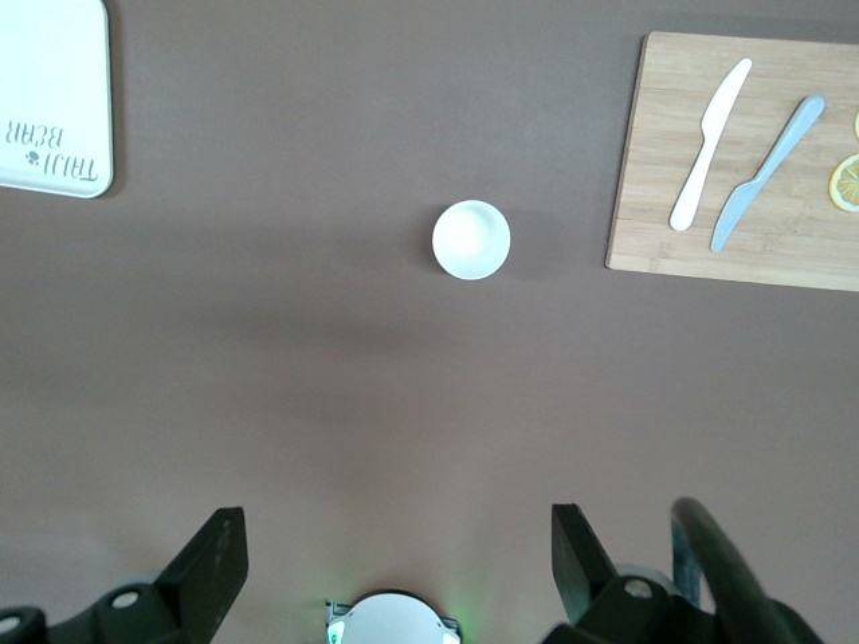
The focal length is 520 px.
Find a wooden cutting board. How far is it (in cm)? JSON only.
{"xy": [795, 240], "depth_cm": 55.4}
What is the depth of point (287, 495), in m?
0.688
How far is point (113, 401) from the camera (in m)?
0.664
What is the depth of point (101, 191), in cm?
58.6
